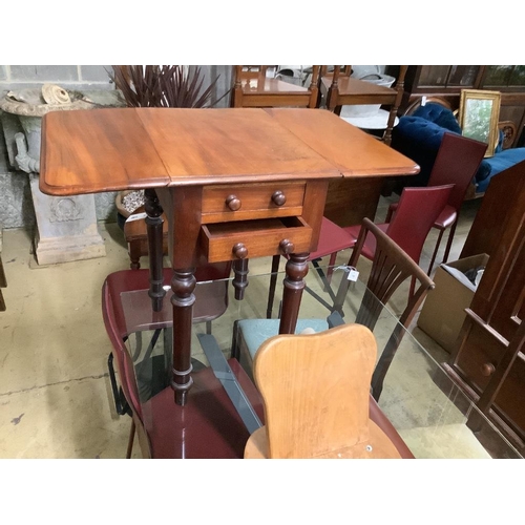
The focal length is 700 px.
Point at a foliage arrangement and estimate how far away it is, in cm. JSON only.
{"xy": [163, 86], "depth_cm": 326.5}
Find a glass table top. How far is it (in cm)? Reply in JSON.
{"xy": [404, 380], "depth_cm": 225.2}
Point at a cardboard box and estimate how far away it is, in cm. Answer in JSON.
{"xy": [449, 300], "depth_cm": 296.7}
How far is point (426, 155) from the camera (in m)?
3.938
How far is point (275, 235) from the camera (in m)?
2.028
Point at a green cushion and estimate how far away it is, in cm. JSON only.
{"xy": [272, 329], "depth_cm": 238.8}
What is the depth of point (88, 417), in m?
2.610
